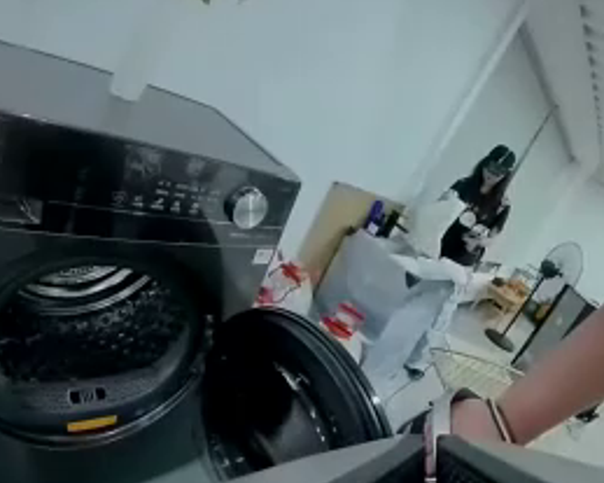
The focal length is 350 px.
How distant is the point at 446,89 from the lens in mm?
1773

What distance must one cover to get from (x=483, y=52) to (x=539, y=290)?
2790 mm

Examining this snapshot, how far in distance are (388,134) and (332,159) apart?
347 millimetres

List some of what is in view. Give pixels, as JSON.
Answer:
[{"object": "washing machine", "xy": [71, 332]}, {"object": "door", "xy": [288, 390]}]

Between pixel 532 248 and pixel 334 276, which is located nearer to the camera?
pixel 334 276

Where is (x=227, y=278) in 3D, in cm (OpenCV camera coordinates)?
(-13.5, 6.6, 66.0)

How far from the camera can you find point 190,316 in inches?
26.65

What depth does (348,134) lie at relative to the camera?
63.06 inches

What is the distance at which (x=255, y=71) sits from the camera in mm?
1236

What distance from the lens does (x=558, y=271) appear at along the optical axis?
9.466 feet

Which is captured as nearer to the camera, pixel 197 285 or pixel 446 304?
pixel 197 285

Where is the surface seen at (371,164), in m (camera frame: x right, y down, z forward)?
(0.342, -0.398, 1.780)

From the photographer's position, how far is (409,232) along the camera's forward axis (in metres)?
1.972

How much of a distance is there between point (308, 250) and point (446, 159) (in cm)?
119.8

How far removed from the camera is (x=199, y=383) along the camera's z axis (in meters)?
0.765

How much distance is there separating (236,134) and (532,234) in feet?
15.786

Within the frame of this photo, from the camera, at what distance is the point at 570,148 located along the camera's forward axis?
363.4cm
